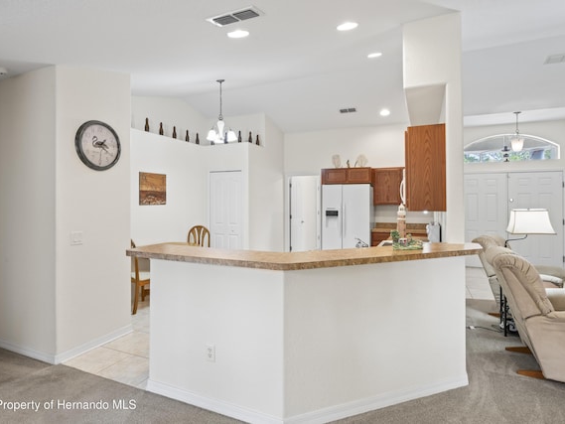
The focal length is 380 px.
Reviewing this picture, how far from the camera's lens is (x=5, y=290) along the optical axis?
357cm

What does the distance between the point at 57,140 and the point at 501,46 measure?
4.34 m

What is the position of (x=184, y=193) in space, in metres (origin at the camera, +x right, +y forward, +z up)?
(-1.59, 6.13, 0.31)

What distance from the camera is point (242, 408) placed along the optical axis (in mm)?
2319

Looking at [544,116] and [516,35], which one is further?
[544,116]

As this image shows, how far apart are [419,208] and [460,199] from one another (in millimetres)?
345

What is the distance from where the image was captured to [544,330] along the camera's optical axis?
2729 millimetres

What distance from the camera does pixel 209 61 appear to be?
3770 millimetres

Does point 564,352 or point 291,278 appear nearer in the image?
point 291,278

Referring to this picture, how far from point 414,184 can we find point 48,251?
322 cm

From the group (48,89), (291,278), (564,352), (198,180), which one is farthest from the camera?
(198,180)

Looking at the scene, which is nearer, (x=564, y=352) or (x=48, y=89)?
(x=564, y=352)

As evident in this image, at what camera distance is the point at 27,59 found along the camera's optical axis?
122 inches

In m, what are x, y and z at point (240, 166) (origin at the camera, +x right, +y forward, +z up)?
(-0.70, 6.39, 0.77)

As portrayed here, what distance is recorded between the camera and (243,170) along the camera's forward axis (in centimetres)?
638

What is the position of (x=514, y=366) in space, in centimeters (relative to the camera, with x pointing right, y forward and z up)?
(185, 308, -123)

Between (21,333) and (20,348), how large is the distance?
13 centimetres

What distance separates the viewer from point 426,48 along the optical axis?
10.3ft

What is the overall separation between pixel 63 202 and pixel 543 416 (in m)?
3.85

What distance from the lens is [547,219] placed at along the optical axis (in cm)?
417

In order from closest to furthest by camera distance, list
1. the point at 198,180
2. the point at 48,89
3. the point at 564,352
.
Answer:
1. the point at 564,352
2. the point at 48,89
3. the point at 198,180

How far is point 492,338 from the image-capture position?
12.3ft

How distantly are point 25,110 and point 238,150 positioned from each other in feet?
11.1
